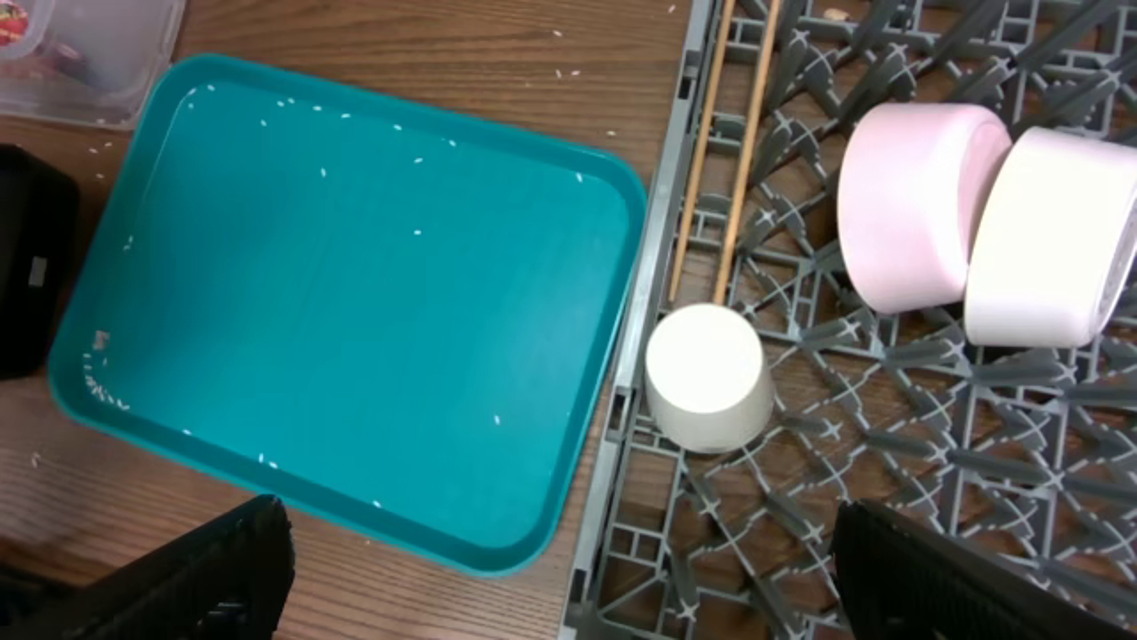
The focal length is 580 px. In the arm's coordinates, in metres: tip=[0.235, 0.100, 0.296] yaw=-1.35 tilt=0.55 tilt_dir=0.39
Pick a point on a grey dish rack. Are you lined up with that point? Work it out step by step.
Grey dish rack: at (972, 434)
Spot straight below the gripper: (604, 428)
Offset right in the image ≈ 0.231 m
Offset up in the image ≈ -0.008 m
Image right, in the arm's axes = (cos(yaw), sin(yaw)) = (cos(-1.35), sin(-1.35)) = (0.219, -0.976)
Image up, in the arm's axes = (-sin(yaw), cos(yaw)) = (0.976, 0.219)
Move = offset right · image right + offset up · image up = 0.231 · (0.219, -0.976) + (-0.008) · (0.976, 0.219) = (0.043, -0.227) m
Goal = tip + move = (0.235, 0.100) + (0.043, -0.227) = (0.278, -0.127) m
Distance to move = √(0.043² + (-0.227)²) = 0.231 m
Lined up (within 0.02 m)? 0.231 ≥ 0.02, so no
